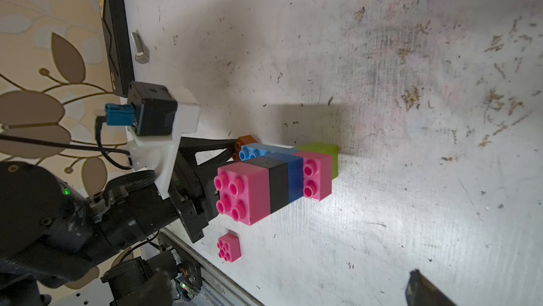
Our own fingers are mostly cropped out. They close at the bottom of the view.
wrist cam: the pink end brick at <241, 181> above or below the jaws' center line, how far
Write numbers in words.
up eight millimetres

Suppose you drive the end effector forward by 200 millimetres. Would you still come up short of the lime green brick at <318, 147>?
no

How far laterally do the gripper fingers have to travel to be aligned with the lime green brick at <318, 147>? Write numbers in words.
right twenty-six millimetres

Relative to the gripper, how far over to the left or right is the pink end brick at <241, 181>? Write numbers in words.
left thirty-two millimetres

